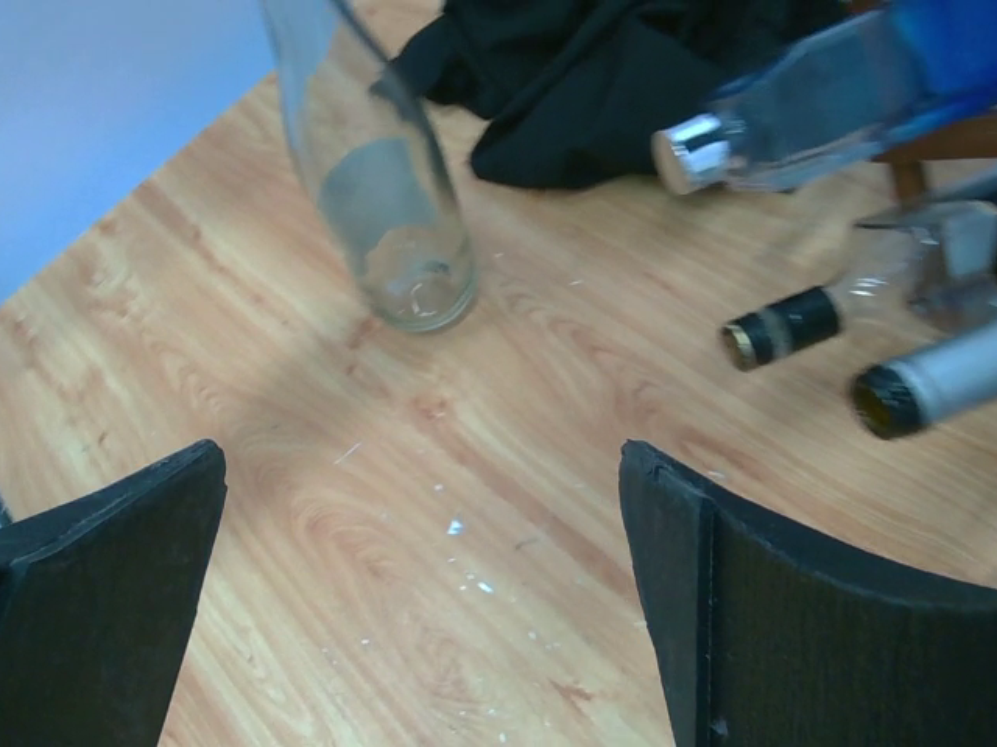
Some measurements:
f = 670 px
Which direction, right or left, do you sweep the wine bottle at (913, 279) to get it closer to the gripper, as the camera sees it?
left

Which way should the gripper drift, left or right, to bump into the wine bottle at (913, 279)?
right

